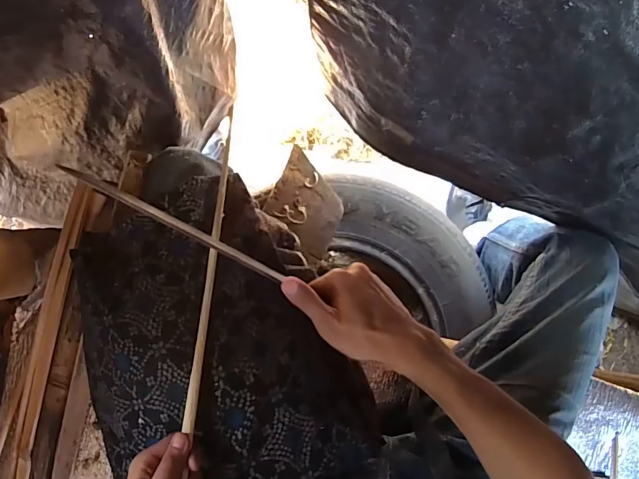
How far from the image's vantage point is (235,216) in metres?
0.42

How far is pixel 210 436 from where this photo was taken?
0.33 metres

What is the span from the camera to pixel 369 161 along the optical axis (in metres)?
1.05

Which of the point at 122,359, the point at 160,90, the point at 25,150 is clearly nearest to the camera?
the point at 122,359

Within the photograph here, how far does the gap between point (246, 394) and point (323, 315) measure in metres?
0.09

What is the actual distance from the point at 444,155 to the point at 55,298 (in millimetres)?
487

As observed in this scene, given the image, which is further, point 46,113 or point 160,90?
point 46,113

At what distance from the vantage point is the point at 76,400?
446 mm

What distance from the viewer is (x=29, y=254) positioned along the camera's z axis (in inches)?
14.95

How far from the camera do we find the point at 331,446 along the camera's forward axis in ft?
1.16

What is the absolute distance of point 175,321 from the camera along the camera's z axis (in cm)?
36.1

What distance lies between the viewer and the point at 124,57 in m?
0.37

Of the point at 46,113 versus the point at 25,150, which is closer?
the point at 46,113

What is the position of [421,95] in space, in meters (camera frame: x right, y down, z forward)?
(0.104, -0.136, 0.403)

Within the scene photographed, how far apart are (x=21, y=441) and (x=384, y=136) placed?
0.60 m

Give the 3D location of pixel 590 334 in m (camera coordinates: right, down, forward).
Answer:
(0.326, 0.106, 0.435)

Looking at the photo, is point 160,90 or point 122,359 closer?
point 122,359

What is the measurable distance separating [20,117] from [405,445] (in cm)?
68.3

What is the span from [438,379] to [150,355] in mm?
250

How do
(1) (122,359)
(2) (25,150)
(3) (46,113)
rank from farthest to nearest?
(2) (25,150), (3) (46,113), (1) (122,359)

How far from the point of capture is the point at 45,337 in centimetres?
43.1

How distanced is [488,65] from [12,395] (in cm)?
64.3

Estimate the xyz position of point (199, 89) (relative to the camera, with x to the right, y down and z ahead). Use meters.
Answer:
(-0.157, -0.206, 0.556)
